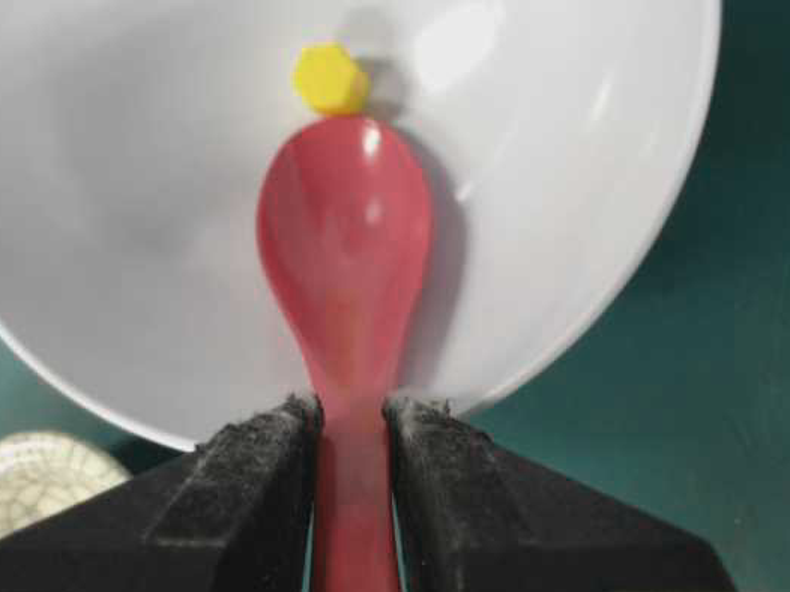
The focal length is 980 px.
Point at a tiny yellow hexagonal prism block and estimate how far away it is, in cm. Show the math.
Location: (331, 78)
Edges: (292, 79), (368, 79)
Span in pixels = 368 − 292 = 76 px
True span ≈ 1.6 cm
Depth = focal length × true span ÷ span in pixels = 980 × 1.6 ÷ 76 = 20.6 cm
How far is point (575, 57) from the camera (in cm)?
17.7
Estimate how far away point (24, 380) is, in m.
0.255
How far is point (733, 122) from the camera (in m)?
0.204
